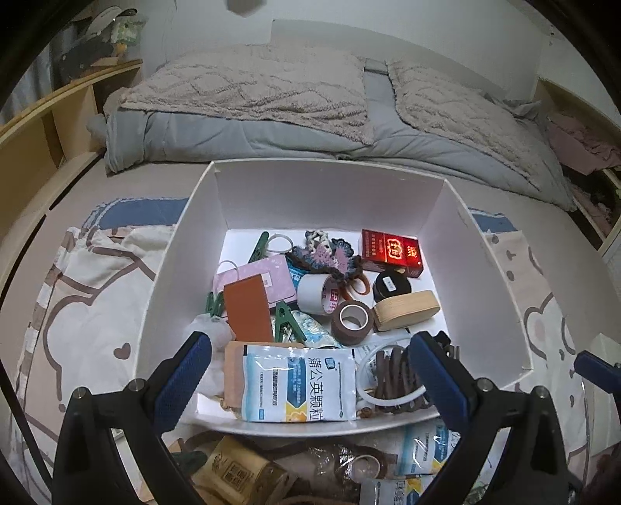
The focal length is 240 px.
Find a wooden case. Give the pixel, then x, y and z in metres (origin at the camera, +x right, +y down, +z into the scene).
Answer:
(406, 311), at (0.103, 0.048, 0.233)

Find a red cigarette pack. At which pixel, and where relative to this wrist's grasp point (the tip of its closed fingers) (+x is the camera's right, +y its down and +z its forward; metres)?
[392,249], offset (0.115, -0.057, 0.180)

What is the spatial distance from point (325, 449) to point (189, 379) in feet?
0.489

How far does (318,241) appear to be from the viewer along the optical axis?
0.290 metres

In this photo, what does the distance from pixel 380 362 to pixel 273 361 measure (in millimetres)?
90

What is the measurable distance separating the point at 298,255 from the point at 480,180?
69.6cm

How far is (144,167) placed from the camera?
1.581ft

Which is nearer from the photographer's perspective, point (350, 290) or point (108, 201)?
point (350, 290)

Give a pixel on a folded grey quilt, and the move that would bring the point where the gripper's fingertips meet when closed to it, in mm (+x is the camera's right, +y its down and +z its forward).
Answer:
(272, 128), offset (-87, -365, 374)

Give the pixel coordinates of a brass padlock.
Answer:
[233,472]

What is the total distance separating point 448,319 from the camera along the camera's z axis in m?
0.269

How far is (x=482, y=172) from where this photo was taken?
22.60 inches

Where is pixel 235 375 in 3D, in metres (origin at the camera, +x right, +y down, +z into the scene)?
(-0.065, 0.098, 0.189)

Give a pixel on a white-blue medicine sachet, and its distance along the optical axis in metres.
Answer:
(299, 383), 0.180 metres

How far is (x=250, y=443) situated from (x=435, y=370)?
19.3 centimetres

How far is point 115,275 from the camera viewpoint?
0.271 metres

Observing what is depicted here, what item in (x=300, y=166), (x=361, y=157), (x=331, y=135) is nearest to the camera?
(x=300, y=166)

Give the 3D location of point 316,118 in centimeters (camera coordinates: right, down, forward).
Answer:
(2.1, -36.5, 51.1)

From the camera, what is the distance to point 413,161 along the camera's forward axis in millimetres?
586

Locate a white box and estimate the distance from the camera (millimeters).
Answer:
(186, 249), 205 millimeters

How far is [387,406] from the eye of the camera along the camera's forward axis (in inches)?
6.72

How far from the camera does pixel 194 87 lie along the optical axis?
0.421 m

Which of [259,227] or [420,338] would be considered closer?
[420,338]
